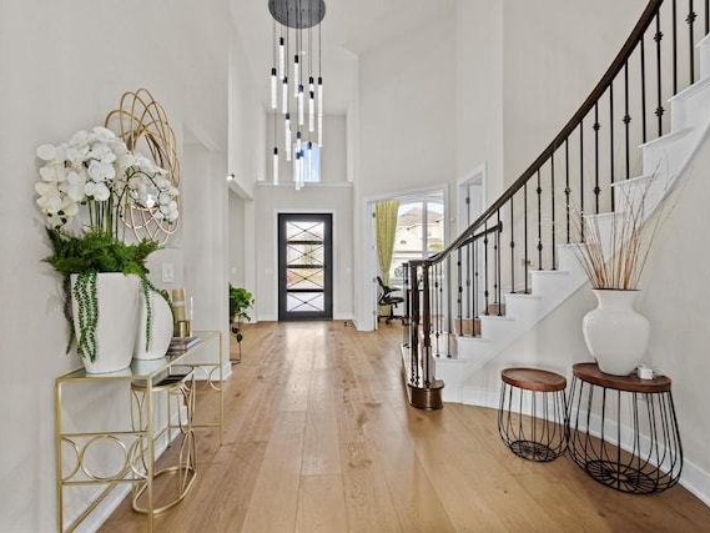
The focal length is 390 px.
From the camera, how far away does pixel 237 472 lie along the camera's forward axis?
2.17 metres

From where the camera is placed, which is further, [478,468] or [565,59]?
[565,59]

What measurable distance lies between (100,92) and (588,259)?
2.90 meters

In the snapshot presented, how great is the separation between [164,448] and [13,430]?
135 cm

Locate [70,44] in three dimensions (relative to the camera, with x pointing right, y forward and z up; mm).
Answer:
(-1201, 1599, 937)

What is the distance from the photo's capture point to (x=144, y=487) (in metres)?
2.02

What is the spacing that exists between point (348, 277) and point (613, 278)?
19.1ft

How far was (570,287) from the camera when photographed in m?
2.65

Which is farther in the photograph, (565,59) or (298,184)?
(298,184)

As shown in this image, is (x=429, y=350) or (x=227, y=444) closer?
(x=227, y=444)

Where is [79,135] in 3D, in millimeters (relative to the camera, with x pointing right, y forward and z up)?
(-1038, 1426, 492)

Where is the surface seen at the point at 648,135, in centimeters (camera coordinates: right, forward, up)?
(206, 278, 92)

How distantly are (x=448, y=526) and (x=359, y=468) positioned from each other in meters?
0.61

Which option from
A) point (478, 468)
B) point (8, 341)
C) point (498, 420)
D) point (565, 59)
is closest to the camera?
point (8, 341)

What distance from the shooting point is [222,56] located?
3.86 meters

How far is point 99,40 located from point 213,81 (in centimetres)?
190

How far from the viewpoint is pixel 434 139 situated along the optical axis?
5747mm

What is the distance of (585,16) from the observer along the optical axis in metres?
3.37

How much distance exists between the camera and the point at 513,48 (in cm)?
376

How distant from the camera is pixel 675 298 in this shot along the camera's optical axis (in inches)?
84.7

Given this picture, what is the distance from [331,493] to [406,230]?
234 inches

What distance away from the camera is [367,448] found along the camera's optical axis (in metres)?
2.44

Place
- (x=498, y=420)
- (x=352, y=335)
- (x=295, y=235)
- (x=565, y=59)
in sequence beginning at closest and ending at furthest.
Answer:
(x=498, y=420)
(x=565, y=59)
(x=352, y=335)
(x=295, y=235)
